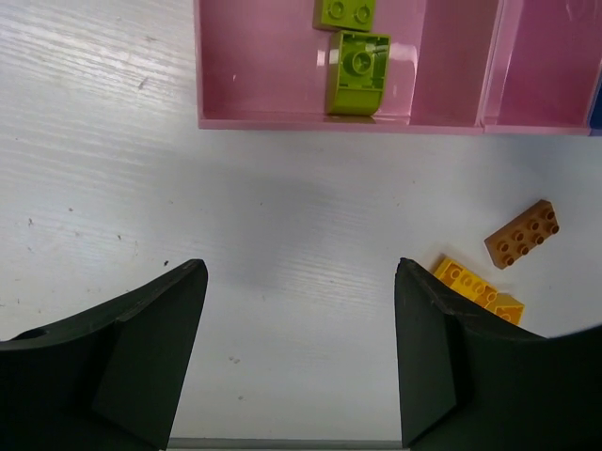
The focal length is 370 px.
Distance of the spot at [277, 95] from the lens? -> The depth is 23.5 centimetres.
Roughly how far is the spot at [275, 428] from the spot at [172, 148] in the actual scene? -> I get 25.9 centimetres.
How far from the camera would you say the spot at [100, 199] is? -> The spot at [100, 199] sits about 23.3 centimetres away.
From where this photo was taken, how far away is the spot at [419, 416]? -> 10.3 centimetres.
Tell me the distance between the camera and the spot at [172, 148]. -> It's roughly 23.3 centimetres from the lens.
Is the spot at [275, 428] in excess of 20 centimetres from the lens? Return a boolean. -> True
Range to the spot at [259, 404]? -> Around 31.8 centimetres.
